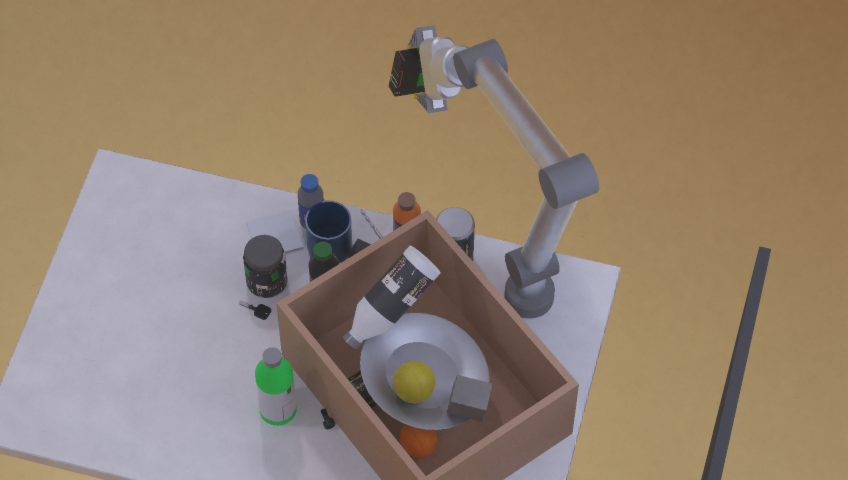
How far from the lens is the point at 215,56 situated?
199.34 inches

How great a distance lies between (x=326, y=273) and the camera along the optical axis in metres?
3.595

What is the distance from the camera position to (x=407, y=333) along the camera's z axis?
3614 millimetres

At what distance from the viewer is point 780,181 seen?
4890mm

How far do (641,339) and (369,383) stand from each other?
49.85 inches

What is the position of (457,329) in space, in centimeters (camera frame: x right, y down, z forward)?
(5.4, 14.6, 363.2)

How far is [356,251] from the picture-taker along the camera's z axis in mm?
3778

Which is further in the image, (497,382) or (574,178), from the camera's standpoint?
(497,382)

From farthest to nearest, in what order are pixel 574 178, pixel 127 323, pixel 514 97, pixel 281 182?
pixel 281 182
pixel 127 323
pixel 514 97
pixel 574 178

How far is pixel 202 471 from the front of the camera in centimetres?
359.7

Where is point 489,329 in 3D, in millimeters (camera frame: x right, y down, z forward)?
(108, 147, 3673)

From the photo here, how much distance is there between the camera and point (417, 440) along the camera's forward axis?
3560 millimetres

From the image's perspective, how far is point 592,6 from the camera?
5.142m

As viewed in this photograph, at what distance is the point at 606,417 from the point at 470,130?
2.506ft

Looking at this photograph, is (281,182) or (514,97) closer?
(514,97)

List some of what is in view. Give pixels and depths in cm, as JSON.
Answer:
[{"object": "box", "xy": [406, 73], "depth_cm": 388.8}, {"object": "plate", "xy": [428, 349], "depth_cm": 361.4}]

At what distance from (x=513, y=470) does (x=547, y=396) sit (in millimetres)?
174

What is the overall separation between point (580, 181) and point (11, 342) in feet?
5.846
